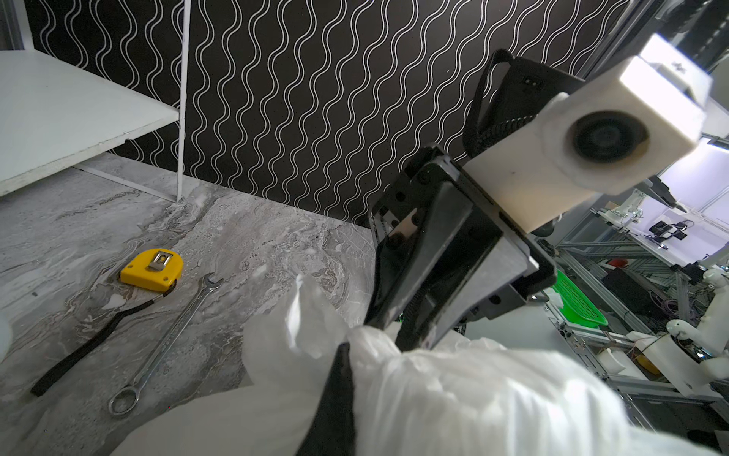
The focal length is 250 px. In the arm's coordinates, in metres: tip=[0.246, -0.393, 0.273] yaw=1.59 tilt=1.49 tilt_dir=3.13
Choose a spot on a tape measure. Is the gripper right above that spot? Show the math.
Tape measure: pixel (152, 268)
Where the gripper would land: (355, 360)
Gap right in the image: about -0.199 m
Gap up in the image: about 0.204 m
Image right, in the arm's axes = (cos(yaw), sin(yaw)) = (cos(1.59), sin(1.59)) = (-0.019, 1.000)
Image up, in the arm's axes = (-sin(yaw), cos(yaw)) = (-1.000, -0.019)
Move = gap right * image right + gap up * image up = -0.199 * (-0.019, 1.000) + 0.204 * (-1.000, -0.019) = (-0.200, -0.203) m
New position = tip + move = (0.246, -0.393) + (-0.200, -0.203) = (0.046, -0.596) m
Length of the move = sqrt((-0.200)^2 + (-0.203)^2) = 0.285 m
Lined up (within 0.02 m)? 0.285 >= 0.02, so no
